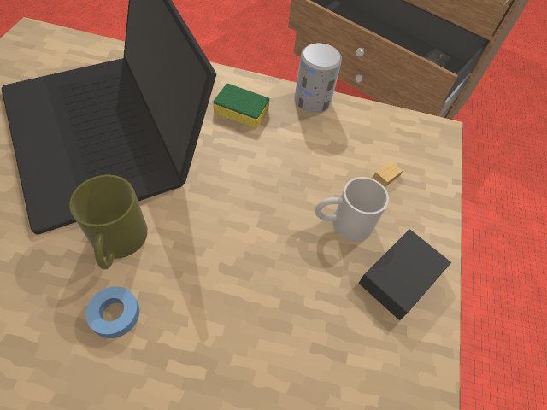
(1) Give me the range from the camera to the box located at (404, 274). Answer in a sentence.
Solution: Its depth is about 0.585 meters.
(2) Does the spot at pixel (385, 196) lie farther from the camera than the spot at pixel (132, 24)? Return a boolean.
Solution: false
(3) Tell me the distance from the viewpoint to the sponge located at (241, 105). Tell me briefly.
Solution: Depth: 0.754 meters.
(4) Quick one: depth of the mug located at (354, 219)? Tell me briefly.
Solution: Depth: 0.598 meters.
